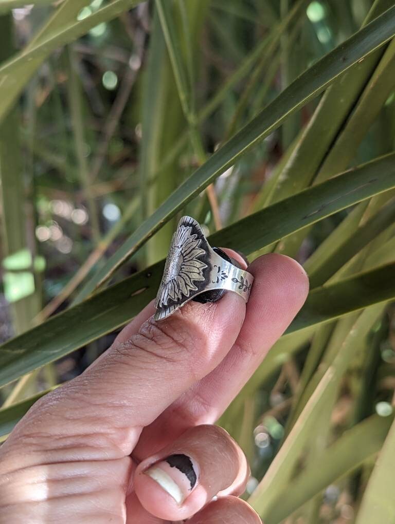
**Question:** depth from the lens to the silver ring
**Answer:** 18.5 centimeters, roughly.

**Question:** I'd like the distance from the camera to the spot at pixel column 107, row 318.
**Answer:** Depth: 19.8 centimeters.

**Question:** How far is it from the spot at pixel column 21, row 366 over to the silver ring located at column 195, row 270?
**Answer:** My estimate is 5.8 centimeters.

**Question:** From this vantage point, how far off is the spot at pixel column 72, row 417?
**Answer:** Around 17.7 centimeters.

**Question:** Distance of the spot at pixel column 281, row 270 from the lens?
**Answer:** The spot at pixel column 281, row 270 sits about 19.8 centimeters away.

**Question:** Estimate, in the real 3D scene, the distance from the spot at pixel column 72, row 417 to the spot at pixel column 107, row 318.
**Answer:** About 3.2 centimeters, straight-line.

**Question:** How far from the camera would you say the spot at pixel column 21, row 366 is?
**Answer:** Roughly 19.8 centimeters from the viewpoint.

